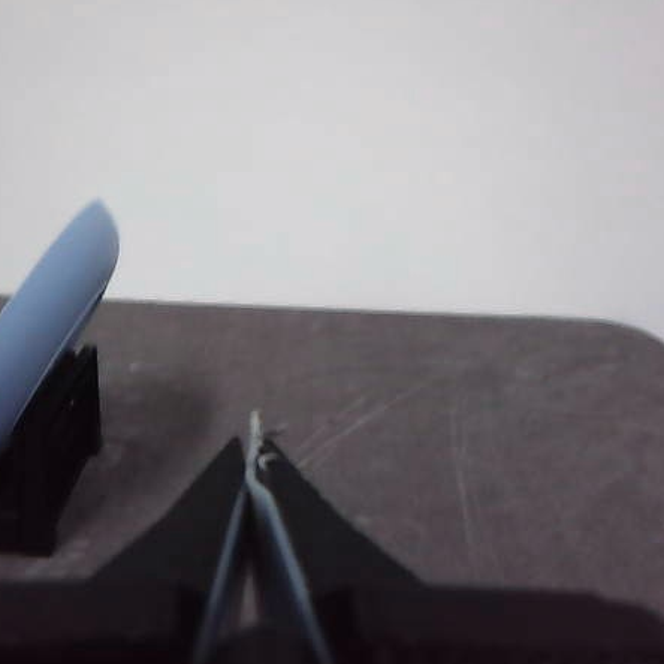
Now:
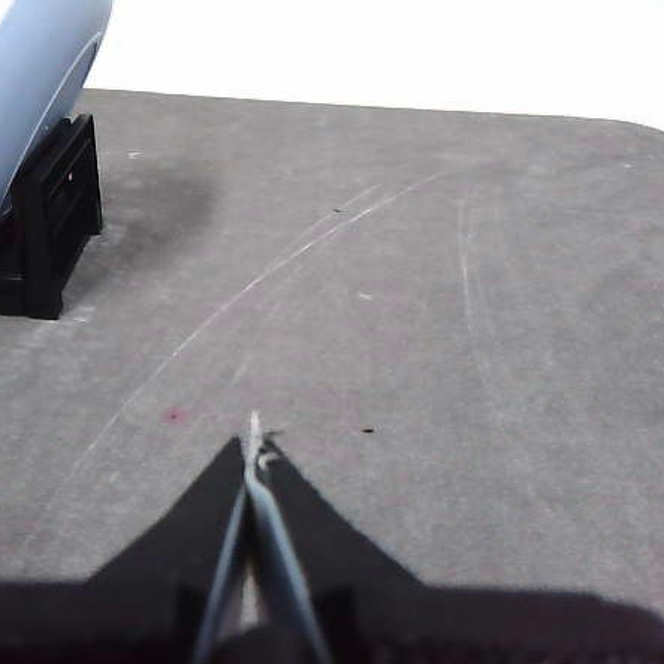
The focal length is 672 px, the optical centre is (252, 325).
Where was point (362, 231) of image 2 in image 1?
[357, 444]
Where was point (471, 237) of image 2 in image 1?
[465, 449]
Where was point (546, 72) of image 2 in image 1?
[522, 278]
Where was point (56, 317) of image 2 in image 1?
[49, 554]
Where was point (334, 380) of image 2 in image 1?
hidden
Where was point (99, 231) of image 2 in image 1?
[97, 451]
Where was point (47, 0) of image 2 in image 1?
[57, 269]
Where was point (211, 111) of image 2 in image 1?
[209, 319]
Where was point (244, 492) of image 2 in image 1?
on the gripper
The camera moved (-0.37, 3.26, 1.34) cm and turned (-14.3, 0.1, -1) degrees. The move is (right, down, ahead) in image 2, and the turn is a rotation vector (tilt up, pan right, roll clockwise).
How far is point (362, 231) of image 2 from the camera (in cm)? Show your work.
Same point in image 1: (357, 444)
Lens distortion: small
Without the rotation = (357, 444) rotated by (14.3, -0.1, 1) degrees = (354, 277)
Parallax in y = 277 − 231 = 46 px
Pixels from centre = 277 − 325 = -48 px
Depth = (focal length × move down − pixels from centre × move ahead) / parallax = (672 × 3.26 − (-48) × 1.34) / 46 = (2190.72 − (-64.32)) / 46 = 2255.04 / 46 = 49.0 cm
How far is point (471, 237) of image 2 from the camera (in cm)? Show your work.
Same point in image 1: (465, 449)
Lens distortion: small
Without the rotation = (465, 449) rotated by (14.3, -0.1, 1) degrees = (460, 283)
Parallax in y = 283 − 237 = 46 px
Pixels from centre = 283 − 325 = -42 px
Depth = (focal length × move down − pixels from centre × move ahead) / parallax = (672 × 3.26 − (-42) × 1.34) / 46 = (2190.72 − (-56.28)) / 46 = 2247 / 46 = 48.8 cm
